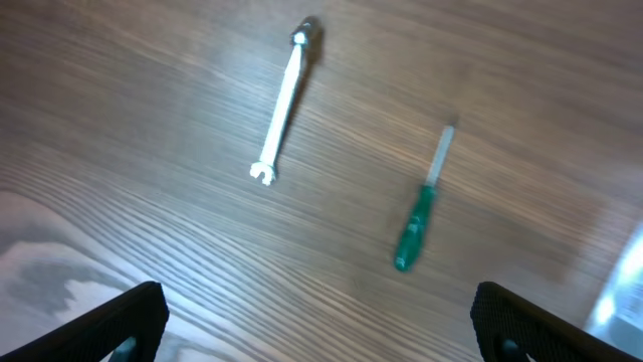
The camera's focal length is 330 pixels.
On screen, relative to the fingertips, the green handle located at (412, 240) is higher.
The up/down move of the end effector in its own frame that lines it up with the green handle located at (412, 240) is 8.5cm down.
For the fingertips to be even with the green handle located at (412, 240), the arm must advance 14.4cm.
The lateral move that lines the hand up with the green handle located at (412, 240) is 7.3cm right.
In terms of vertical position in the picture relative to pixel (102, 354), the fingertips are further up.
